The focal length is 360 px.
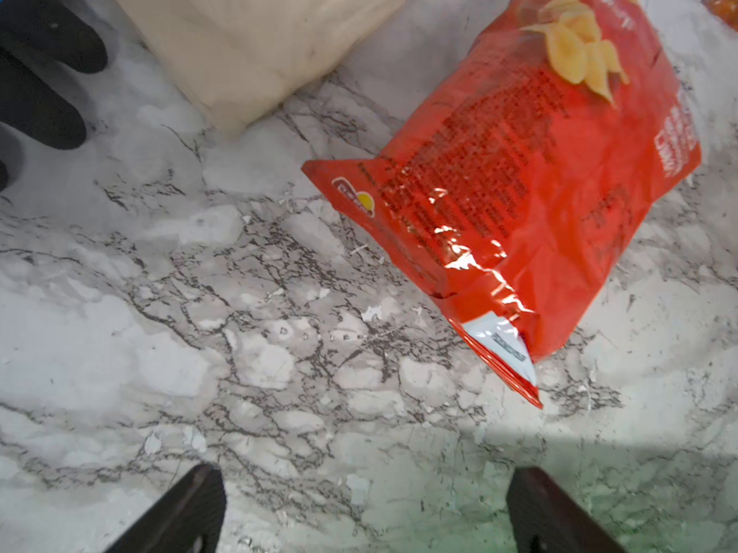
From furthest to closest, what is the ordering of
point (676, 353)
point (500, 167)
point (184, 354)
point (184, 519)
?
1. point (676, 353)
2. point (184, 354)
3. point (500, 167)
4. point (184, 519)

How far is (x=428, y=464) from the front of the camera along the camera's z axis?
0.210 meters

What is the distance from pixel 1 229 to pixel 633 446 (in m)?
0.388

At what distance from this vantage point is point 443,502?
213mm

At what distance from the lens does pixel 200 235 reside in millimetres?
171

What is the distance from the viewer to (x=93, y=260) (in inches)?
6.14

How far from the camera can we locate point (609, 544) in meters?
0.068

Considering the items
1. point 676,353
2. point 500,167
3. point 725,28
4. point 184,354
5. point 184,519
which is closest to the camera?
point 184,519

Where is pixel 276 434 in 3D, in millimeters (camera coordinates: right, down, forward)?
(-46, 74, 182)

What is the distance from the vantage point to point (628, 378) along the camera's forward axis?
0.878ft

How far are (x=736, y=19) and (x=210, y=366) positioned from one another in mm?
507

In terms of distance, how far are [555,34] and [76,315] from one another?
0.752 ft

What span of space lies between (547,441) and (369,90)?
0.765 feet

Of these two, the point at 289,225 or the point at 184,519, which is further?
the point at 289,225

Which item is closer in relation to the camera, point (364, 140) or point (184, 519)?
point (184, 519)

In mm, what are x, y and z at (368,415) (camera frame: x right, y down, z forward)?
(0, 71, 199)

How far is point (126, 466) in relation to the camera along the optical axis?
0.522ft

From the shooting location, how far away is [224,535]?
172mm

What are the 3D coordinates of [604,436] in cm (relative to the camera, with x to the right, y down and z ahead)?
(16.6, 10.6, 25.9)

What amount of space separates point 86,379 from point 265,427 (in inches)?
3.13

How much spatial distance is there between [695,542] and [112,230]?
44.9 centimetres

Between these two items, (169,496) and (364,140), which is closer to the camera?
(169,496)

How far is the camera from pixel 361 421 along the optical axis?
19.7 centimetres
